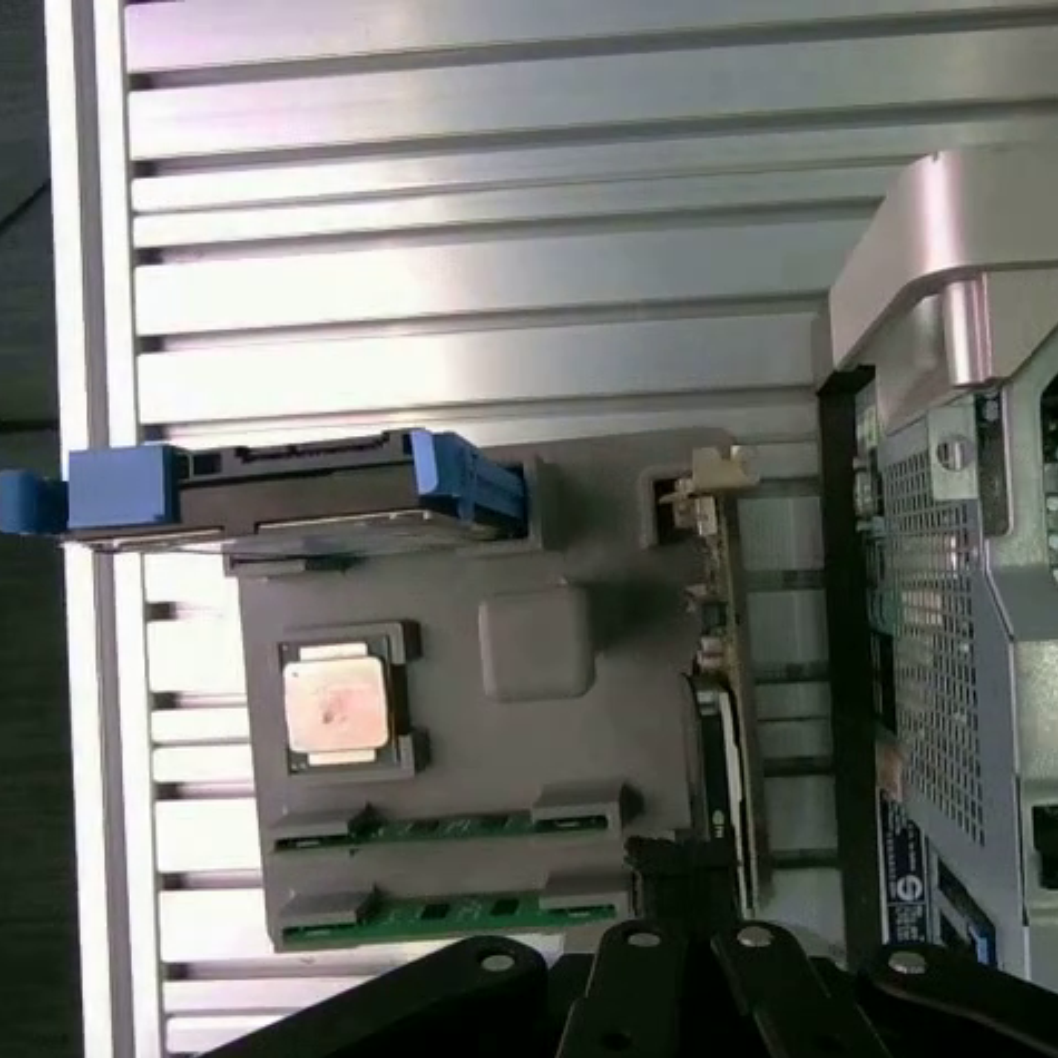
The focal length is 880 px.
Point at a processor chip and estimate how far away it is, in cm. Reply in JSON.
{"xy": [335, 696], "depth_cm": 36.1}
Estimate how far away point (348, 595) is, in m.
0.376
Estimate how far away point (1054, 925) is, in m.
0.204
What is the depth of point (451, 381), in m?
0.381
